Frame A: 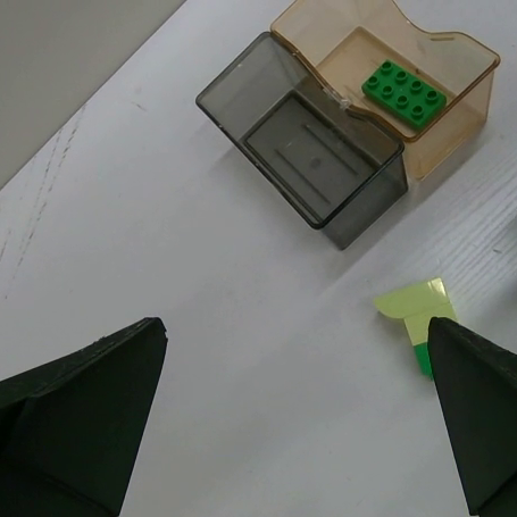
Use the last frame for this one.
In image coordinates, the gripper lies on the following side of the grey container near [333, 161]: left.
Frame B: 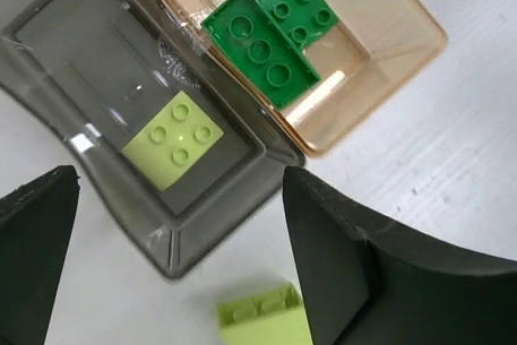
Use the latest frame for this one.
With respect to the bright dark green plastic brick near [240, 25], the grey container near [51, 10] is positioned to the left in the frame.
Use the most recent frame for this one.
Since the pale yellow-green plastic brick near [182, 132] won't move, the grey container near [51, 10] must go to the right in the image to meet it.
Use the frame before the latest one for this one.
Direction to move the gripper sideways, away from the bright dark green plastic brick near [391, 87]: left.
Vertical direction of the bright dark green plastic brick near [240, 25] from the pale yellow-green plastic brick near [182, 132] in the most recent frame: up
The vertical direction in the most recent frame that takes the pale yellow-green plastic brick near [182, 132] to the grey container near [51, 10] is up.
